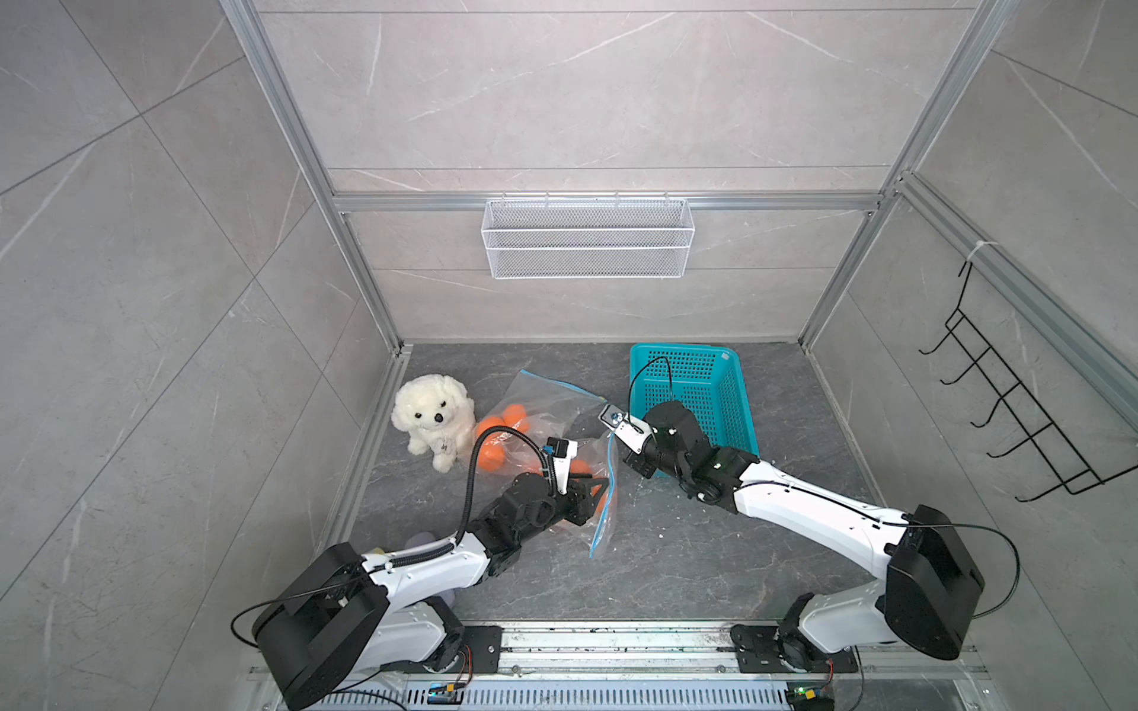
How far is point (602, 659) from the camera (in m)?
0.742
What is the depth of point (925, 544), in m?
0.471
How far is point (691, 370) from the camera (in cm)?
111.1
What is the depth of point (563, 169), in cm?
89.1
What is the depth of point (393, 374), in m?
1.206
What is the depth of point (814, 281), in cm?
111.2
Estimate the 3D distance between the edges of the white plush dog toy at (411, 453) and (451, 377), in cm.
23.1
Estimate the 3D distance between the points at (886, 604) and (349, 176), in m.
1.136
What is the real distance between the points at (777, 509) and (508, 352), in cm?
84.7
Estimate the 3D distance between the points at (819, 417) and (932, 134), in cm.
61.9
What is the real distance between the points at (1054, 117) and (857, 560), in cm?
70.8
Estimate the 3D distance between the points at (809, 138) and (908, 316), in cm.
42.2
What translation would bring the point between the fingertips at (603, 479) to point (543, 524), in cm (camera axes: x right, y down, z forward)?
-10.2, 4.5, -11.6
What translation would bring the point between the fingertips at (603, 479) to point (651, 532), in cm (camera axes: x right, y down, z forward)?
10.3, 12.6, 7.5
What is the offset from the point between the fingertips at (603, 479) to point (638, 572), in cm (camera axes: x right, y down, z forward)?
7.0, 18.5, 2.3
